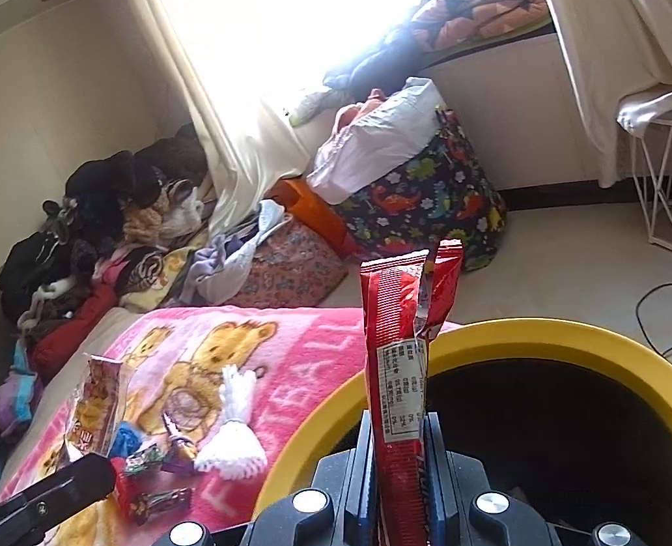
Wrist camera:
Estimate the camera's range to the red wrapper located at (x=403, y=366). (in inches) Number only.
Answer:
4.0
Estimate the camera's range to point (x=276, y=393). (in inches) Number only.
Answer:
14.7
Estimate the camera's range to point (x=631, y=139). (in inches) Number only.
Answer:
33.9
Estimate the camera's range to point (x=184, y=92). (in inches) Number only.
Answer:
67.5
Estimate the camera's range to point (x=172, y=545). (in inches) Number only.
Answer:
2.4
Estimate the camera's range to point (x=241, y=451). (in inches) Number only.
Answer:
11.7
